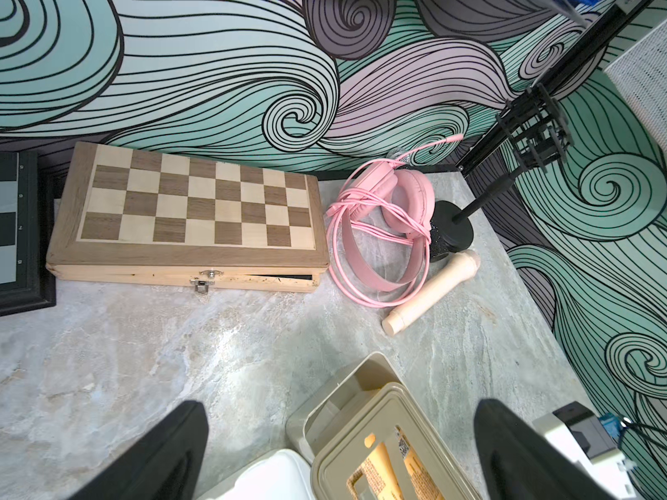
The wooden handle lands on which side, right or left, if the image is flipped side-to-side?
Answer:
Left
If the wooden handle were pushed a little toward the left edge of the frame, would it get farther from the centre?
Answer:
No
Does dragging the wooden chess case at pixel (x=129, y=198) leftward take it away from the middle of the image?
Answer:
Yes
